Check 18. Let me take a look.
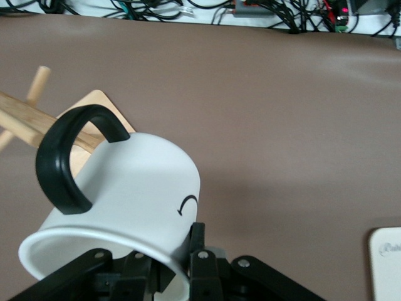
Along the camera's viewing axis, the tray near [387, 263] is 0.52 m out.
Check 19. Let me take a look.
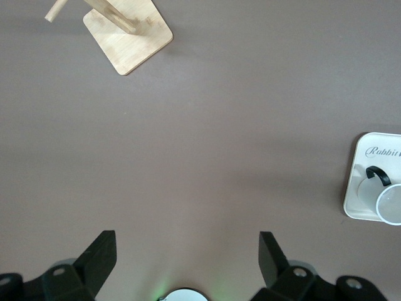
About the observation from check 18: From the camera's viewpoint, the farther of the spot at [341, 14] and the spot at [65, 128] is the spot at [341, 14].
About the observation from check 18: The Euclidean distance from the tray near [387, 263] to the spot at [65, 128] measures 0.66 m.
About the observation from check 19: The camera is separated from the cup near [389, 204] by 0.57 m.
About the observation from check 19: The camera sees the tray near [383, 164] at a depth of 0.59 m.
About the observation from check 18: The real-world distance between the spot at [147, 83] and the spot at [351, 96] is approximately 0.46 m.
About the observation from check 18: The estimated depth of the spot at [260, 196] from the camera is 0.51 m.
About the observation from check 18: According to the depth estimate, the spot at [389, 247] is 0.52 m from the camera.
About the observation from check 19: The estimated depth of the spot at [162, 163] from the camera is 0.63 m.
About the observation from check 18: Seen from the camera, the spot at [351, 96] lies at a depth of 0.55 m.
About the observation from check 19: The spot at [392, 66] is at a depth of 0.55 m.
